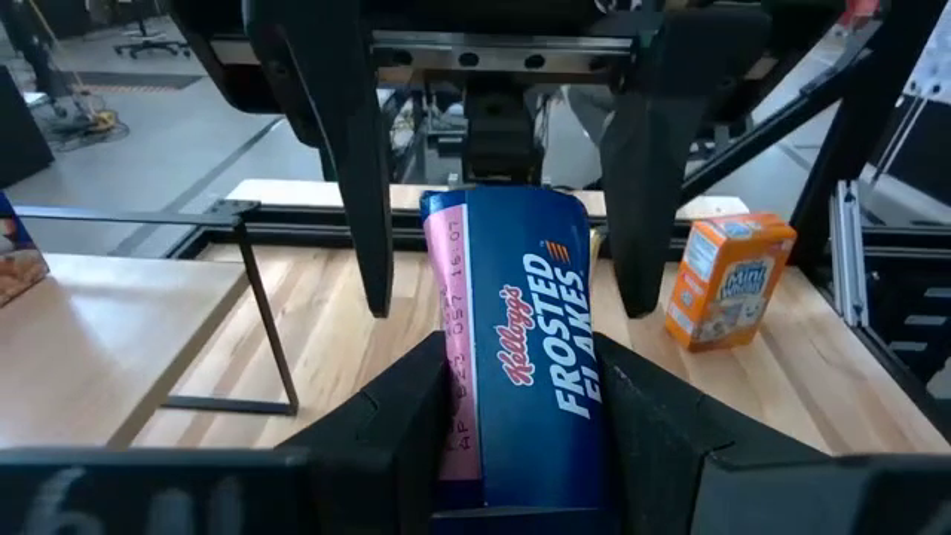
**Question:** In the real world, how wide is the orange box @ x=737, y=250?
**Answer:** Something like 8.5 cm.

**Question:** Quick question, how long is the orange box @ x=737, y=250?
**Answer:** 13.3 cm, roughly.

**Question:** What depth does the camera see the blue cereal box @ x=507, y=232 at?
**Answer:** 10.0 cm from the camera.

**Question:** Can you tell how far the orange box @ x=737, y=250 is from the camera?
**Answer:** It's 39.5 cm away.

